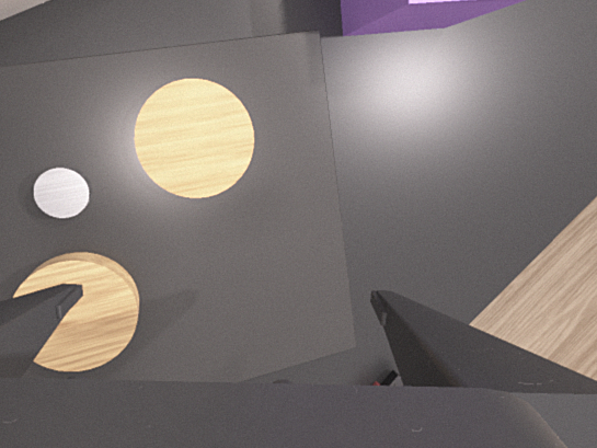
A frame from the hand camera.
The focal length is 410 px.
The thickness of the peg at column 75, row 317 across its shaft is 1.9 in.
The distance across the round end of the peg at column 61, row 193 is 0.8 in.
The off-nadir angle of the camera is 22 degrees.
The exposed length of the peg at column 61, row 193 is 0.3 in.
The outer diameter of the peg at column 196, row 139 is 2.0 in.
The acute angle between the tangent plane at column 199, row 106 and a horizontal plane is 0 degrees.
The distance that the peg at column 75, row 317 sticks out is 0.5 in.
